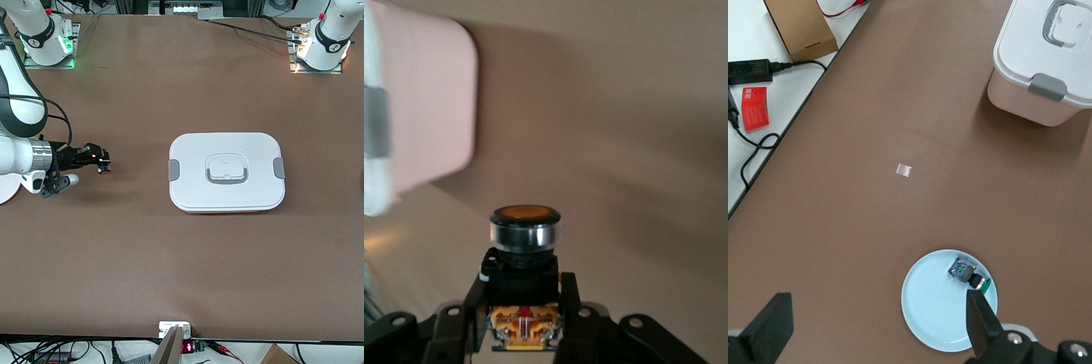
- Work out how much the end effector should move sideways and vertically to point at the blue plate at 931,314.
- right: 71 mm; down: 221 mm
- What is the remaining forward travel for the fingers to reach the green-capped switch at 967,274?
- 382 mm
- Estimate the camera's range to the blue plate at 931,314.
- 564 mm
